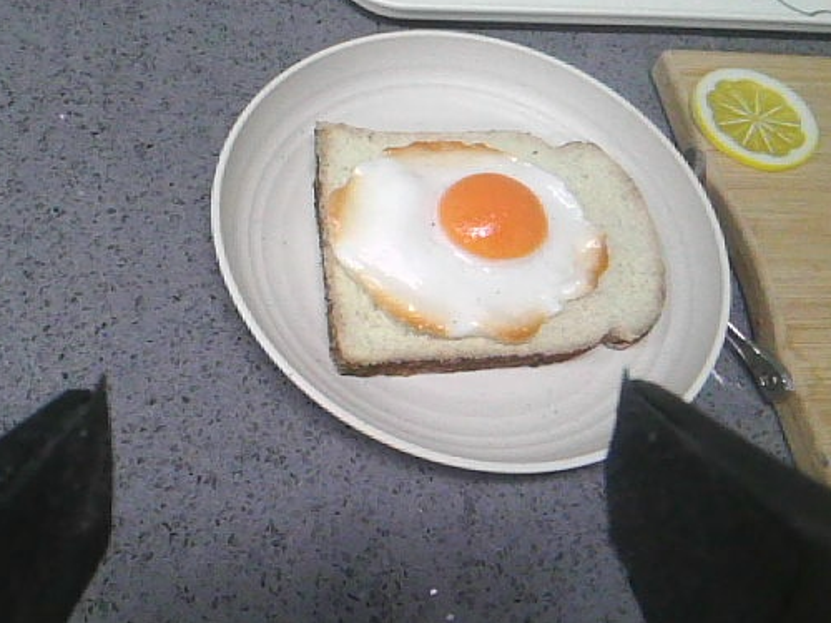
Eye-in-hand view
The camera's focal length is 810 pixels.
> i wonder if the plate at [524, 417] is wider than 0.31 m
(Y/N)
N
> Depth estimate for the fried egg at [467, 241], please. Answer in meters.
The fried egg at [467, 241] sits about 0.303 m away.
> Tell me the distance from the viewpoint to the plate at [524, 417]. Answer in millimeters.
It's 291 mm away.
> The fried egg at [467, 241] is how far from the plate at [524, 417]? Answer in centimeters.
roughly 6.7 cm
